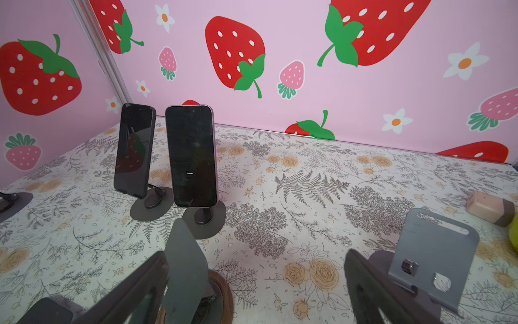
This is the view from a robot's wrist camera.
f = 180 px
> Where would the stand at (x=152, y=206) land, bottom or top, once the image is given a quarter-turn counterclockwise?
bottom
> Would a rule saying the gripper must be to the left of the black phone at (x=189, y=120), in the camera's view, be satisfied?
no
